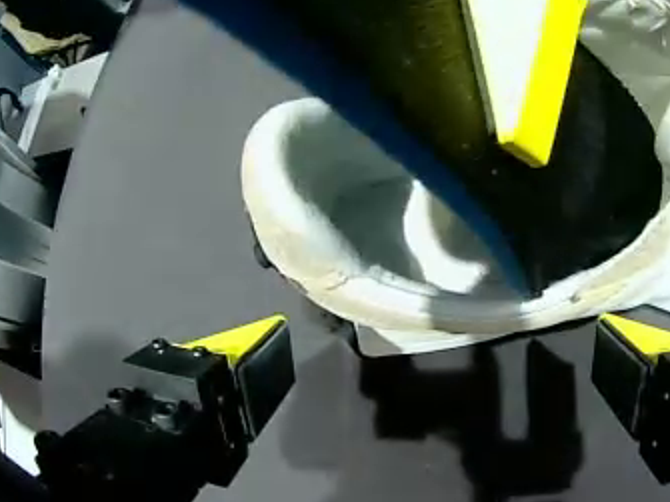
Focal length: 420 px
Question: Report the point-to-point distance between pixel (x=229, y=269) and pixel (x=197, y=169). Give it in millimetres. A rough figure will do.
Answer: 70

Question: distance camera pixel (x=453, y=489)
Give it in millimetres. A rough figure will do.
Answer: 170

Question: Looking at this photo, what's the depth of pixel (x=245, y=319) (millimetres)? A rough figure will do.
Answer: 221

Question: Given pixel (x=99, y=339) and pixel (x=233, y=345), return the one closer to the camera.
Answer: pixel (x=233, y=345)

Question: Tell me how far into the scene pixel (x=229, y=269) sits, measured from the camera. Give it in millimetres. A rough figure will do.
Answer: 231

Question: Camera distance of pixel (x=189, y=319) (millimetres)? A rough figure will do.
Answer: 232

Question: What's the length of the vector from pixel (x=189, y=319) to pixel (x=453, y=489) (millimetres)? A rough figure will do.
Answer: 161

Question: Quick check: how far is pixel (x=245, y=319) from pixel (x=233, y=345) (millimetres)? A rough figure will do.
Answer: 123

